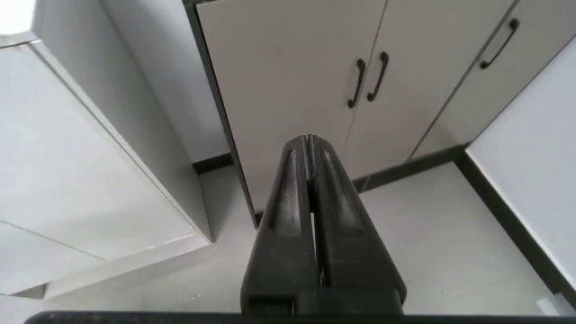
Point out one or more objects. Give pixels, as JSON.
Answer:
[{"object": "floor", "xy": [432, 235]}]

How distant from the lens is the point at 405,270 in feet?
4.303
